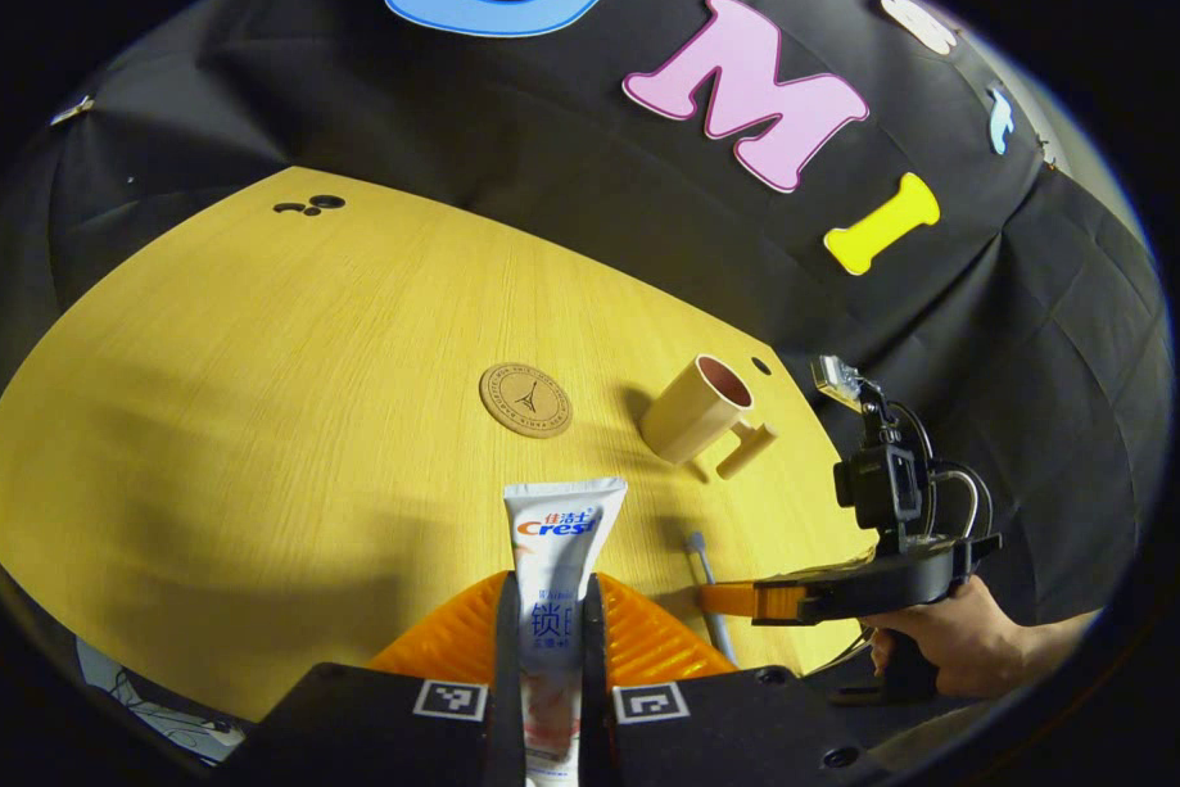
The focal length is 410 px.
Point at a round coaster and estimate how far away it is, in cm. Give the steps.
Pixel: (527, 403)
Endpoints: (482, 378), (569, 422)
Size in the image = √((569 − 482)² + (422 − 378)²) = 97 px
True size ≈ 9.7 cm
Depth = focal length × true size ÷ size in the image = 410 × 9.7 ÷ 97 = 41.0 cm
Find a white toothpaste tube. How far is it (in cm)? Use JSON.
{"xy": [561, 512], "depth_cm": 12.6}
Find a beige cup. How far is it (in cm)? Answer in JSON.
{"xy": [704, 403], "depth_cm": 37.4}
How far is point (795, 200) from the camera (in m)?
0.544
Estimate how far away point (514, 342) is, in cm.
45.6
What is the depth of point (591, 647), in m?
0.087
